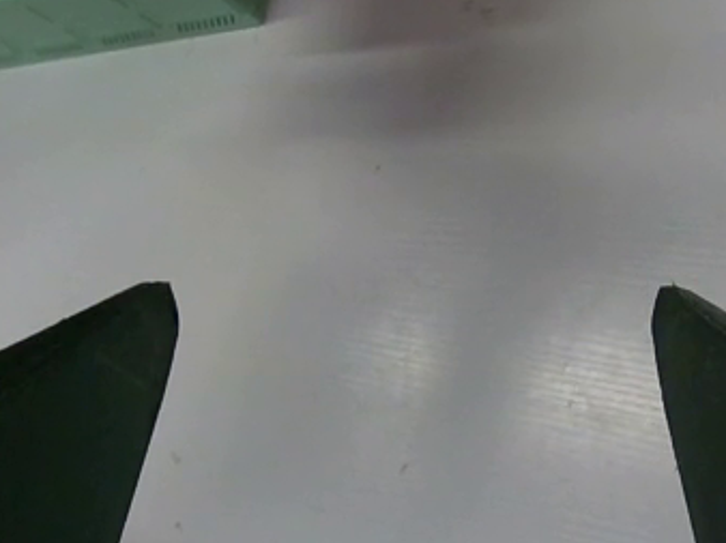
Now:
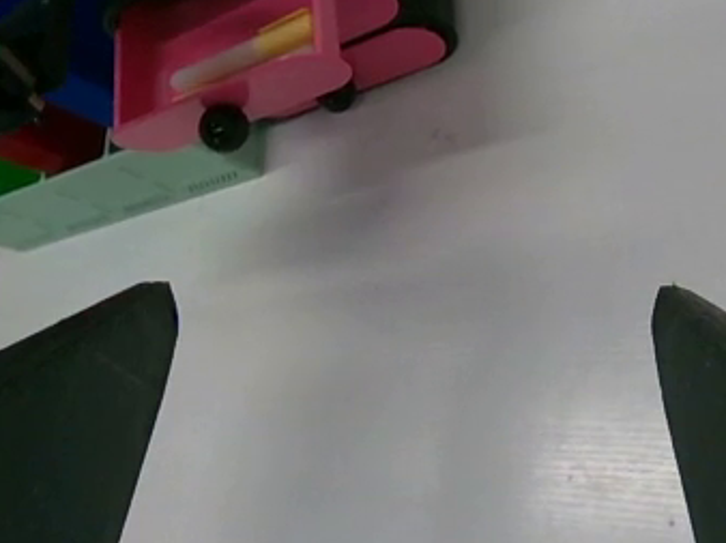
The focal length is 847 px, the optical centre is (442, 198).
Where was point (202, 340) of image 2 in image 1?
[175, 196]
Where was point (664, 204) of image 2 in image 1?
[723, 122]
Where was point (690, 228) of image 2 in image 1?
out of view
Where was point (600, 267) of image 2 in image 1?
[638, 181]
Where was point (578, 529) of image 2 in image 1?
[573, 459]
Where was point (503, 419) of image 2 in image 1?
[504, 331]
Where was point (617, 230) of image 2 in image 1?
[664, 143]
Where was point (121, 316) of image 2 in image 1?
on the gripper
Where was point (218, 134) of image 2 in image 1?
out of view
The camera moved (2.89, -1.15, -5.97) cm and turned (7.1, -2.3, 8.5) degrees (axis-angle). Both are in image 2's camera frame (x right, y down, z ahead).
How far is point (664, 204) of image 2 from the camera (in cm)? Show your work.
Match in image 1: (723, 122)
Lens distortion: small
Corrected for the turn = (723, 122) rotated by (-7.1, 2.3, -8.5) degrees = (752, 183)
Shift in x = 752 - 664 = 88 px
Pixels from centre = 752 - 442 = 310 px
Depth = (focal length * move right - pixels from centre * move ahead) / shift = (847 * 2.89 - 310 * (-5.97)) / 88 = (2447.83 - (-1850.7)) / 88 = 4298.53 / 88 = 48.8 cm
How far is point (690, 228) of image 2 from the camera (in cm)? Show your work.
Match in image 1: out of view, so can't triangulate
Depth ~ 47.5 cm
